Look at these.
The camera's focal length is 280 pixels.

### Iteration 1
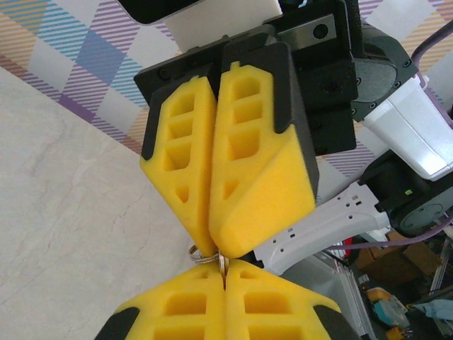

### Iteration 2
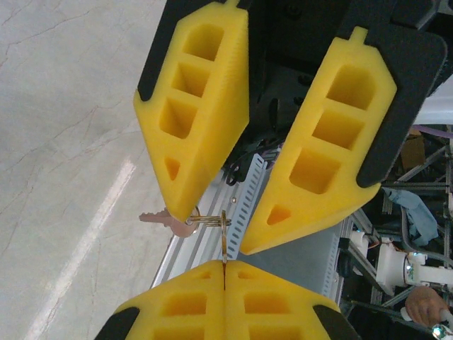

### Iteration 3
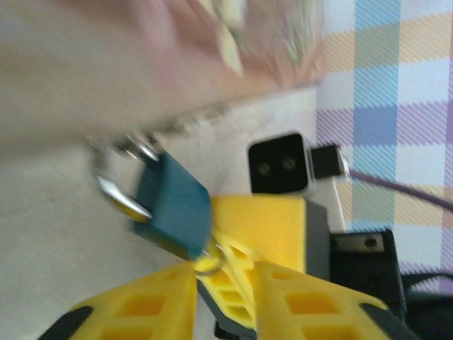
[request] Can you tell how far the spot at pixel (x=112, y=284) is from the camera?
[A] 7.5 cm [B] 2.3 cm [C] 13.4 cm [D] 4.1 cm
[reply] C
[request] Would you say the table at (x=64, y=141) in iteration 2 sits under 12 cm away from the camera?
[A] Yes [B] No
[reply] B
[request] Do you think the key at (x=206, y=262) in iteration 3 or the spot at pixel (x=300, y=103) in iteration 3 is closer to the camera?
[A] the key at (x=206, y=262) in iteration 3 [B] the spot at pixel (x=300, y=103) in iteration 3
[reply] A
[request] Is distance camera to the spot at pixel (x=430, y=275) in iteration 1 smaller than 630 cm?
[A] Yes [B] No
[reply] A
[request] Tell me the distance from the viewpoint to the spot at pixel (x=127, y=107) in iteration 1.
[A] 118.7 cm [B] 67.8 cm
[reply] B
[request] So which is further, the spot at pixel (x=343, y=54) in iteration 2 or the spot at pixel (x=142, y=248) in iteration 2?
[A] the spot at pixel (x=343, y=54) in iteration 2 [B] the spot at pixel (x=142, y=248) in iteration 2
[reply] B
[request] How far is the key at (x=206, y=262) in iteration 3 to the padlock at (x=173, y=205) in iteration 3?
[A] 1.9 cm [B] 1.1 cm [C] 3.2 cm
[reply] C
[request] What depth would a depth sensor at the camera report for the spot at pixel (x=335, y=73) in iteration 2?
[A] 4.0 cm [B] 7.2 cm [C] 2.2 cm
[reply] B
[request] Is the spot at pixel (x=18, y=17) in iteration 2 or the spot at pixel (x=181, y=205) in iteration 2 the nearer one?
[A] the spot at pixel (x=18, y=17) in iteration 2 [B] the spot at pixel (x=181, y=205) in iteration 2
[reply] B
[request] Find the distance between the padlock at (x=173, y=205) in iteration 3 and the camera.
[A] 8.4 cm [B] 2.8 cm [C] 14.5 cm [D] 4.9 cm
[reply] A
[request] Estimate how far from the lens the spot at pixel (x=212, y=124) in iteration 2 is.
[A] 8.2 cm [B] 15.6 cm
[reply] A
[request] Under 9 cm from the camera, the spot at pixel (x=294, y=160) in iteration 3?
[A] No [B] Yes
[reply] A
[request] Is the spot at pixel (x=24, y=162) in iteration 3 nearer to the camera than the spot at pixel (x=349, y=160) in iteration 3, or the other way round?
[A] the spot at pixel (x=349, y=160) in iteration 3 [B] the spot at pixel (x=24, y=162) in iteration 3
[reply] B
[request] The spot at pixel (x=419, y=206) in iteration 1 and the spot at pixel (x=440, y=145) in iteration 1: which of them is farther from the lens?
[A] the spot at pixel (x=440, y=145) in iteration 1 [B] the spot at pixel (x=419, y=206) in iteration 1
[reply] B
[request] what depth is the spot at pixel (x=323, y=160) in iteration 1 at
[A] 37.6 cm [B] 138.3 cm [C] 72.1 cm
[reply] C
